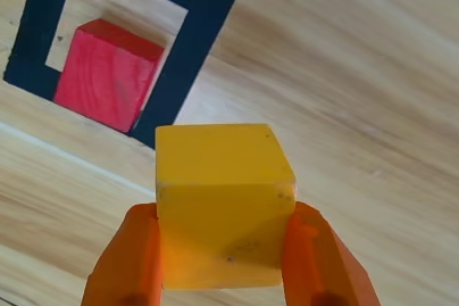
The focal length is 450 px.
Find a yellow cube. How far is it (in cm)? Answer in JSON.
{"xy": [226, 180], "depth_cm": 12.8}
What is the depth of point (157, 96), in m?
0.262
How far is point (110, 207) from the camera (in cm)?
30.0
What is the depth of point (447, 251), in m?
0.301
